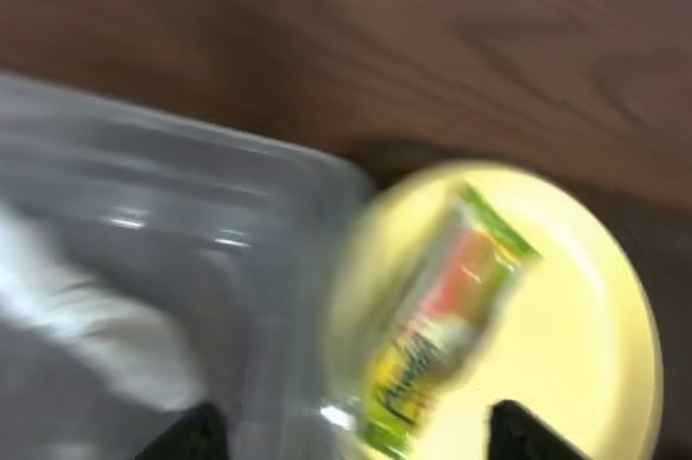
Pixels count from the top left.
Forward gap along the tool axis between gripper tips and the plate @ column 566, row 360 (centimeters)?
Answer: The approach-axis offset between the TCP and the plate is 16.0 cm.
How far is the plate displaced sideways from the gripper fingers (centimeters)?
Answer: The sideways correction needed to align the end effector with the plate is 11.5 cm to the right.
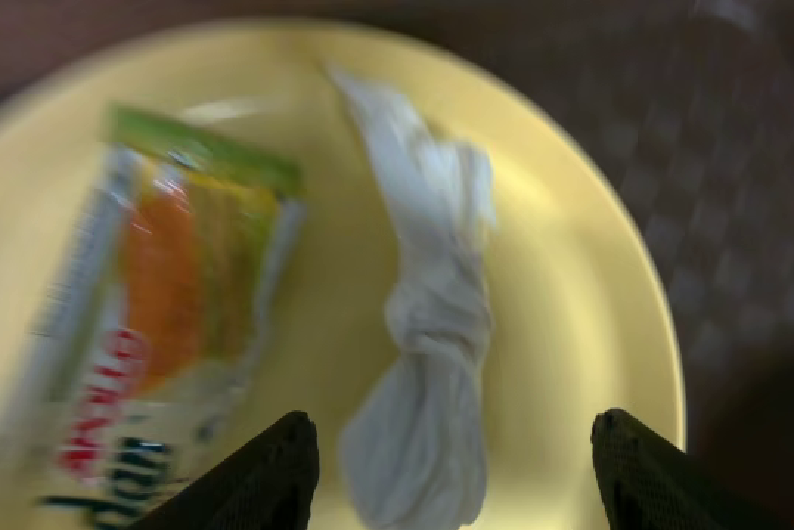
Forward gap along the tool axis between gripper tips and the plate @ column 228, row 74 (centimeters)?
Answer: The approach-axis offset between the TCP and the plate is 6.0 cm.
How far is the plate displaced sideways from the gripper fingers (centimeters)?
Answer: The sideways correction needed to align the end effector with the plate is 5.7 cm to the left.
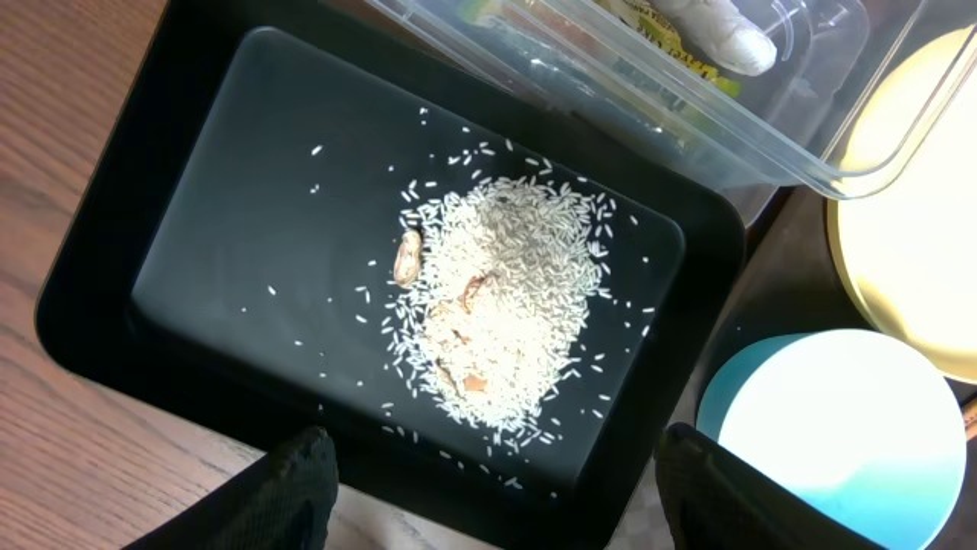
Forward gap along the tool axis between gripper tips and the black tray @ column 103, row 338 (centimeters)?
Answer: The approach-axis offset between the TCP and the black tray @ column 103, row 338 is 12.3 cm.
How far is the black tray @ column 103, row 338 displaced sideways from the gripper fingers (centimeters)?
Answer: The sideways correction needed to align the end effector with the black tray @ column 103, row 338 is 18.3 cm to the left.
